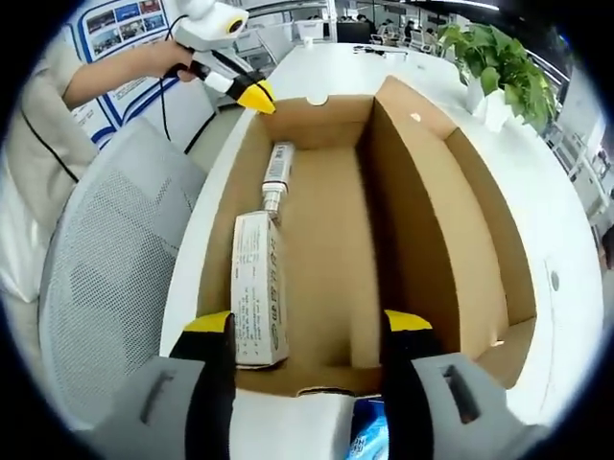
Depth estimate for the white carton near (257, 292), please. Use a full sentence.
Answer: The white carton near (257, 292) appears at a camera distance of 12.8 centimeters.
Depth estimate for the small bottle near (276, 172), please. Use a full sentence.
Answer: The small bottle near (276, 172) appears at a camera distance of 23.2 centimeters.
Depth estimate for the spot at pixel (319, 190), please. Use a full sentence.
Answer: The spot at pixel (319, 190) appears at a camera distance of 24.7 centimeters.
